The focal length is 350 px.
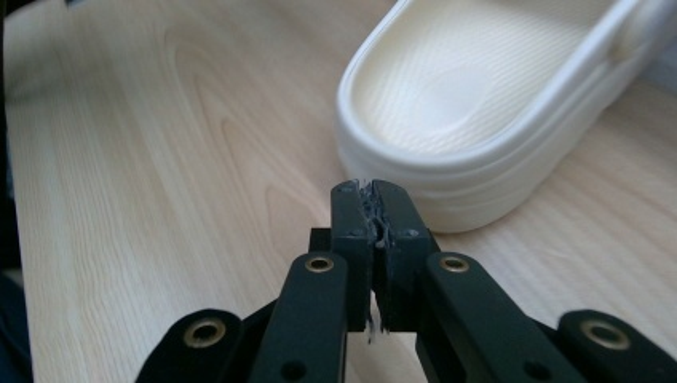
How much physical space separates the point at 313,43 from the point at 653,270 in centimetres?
20.7

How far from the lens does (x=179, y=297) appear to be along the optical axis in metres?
0.154

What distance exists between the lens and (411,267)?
0.077m

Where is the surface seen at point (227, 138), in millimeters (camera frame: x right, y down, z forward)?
(-63, -30, 197)

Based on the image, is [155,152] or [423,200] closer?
[423,200]

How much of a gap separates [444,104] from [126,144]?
0.604 ft

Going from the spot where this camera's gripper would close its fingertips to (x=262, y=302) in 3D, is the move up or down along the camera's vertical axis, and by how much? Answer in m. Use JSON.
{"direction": "down", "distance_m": 0.041}

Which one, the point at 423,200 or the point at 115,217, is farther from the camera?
the point at 115,217

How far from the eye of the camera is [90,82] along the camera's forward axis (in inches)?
9.74

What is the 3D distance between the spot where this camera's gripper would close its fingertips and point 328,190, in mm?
58

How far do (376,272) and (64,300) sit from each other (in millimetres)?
163

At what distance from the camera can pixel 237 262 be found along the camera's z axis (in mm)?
158

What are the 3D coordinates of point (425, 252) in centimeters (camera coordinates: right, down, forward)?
(1.9, 1.4, 7.7)

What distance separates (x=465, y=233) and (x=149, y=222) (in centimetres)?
15.4

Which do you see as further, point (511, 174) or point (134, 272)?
point (134, 272)

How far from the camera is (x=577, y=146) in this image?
15.9 centimetres

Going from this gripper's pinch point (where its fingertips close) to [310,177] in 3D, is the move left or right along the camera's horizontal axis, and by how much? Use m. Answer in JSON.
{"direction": "left", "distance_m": 0.022}

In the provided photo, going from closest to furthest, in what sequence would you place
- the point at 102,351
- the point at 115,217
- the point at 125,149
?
the point at 102,351 → the point at 115,217 → the point at 125,149

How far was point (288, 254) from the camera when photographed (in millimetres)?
156

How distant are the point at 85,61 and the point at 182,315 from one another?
226 millimetres

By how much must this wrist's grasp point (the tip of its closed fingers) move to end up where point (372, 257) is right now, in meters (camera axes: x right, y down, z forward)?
(-0.001, 0.009, -0.031)

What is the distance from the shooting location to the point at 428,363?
0.236 ft

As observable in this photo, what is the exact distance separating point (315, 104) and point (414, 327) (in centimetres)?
14.8

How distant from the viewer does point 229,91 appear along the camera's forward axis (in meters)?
0.217

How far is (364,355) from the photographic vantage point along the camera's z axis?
130 mm

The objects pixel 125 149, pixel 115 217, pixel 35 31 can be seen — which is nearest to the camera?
pixel 115 217

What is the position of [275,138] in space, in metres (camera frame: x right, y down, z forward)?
(-0.034, -0.029, 0.191)
